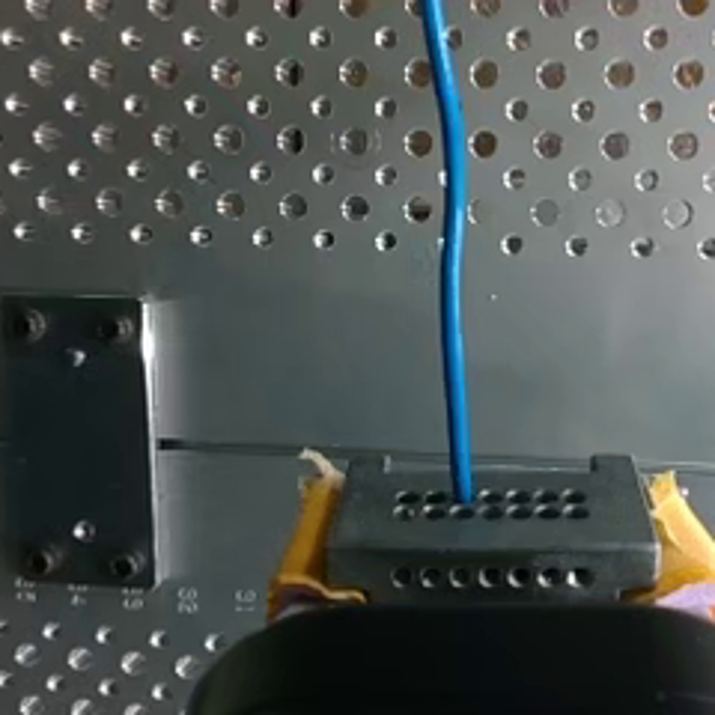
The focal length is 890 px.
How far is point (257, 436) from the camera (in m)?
0.299
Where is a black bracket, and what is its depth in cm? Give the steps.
Location: (78, 361)
Edge pixels: (75, 300), (84, 583)
Apparent size = √((84 - 75)² + (583 - 300)²) = 283 px
Physical size ≈ 9.7 cm
Depth = focal length × physical size / apparent size = 890 × 9.7 / 283 = 30.5 cm
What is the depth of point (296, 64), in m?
0.275
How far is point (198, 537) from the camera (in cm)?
30.9
